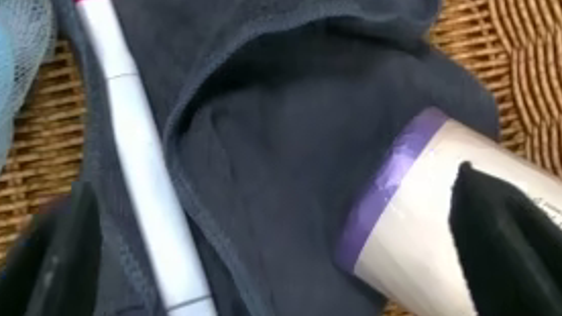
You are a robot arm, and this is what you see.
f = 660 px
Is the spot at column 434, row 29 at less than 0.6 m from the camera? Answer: Yes.
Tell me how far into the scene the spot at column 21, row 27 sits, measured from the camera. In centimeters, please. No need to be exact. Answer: Around 17 cm.
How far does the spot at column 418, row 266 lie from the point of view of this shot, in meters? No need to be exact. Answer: Around 0.21 m.
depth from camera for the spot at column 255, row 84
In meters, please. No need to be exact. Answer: Around 0.22 m.
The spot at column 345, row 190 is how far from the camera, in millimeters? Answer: Around 236 mm.
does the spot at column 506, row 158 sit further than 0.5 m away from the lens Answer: No.
